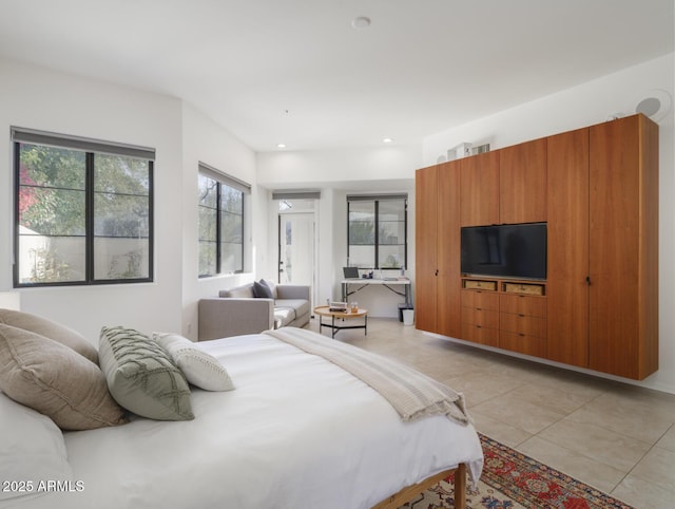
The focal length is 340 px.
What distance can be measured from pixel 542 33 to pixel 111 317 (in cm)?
470

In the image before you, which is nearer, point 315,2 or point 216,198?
point 315,2

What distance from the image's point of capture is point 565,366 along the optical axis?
11.7ft

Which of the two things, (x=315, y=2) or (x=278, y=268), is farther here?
(x=278, y=268)

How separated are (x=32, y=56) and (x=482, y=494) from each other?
4730mm

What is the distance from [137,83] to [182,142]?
27.0 inches

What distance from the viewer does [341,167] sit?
582 centimetres

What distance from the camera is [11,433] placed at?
0.90m

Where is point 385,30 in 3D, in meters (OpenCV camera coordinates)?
(0.37, -1.75, 2.65)

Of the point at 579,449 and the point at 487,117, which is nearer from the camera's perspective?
the point at 579,449

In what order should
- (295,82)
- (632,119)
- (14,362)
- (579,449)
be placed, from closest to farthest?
(14,362), (579,449), (632,119), (295,82)

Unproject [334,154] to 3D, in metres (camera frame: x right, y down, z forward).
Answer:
(-0.05, -1.72, 5.86)

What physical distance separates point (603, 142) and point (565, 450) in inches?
100.0

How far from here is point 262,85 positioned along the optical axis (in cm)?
354

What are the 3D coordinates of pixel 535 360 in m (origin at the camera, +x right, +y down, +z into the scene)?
(2.24, 1.20, 3.83)

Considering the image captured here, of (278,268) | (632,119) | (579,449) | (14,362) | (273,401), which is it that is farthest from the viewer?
(278,268)

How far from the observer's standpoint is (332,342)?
2.27 metres

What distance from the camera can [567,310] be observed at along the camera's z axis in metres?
3.22

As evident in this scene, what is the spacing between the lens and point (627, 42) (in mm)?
2811

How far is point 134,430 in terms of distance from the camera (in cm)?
119

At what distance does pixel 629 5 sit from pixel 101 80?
4580 millimetres

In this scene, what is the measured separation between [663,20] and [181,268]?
4.86m

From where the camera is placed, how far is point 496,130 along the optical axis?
4.26 metres
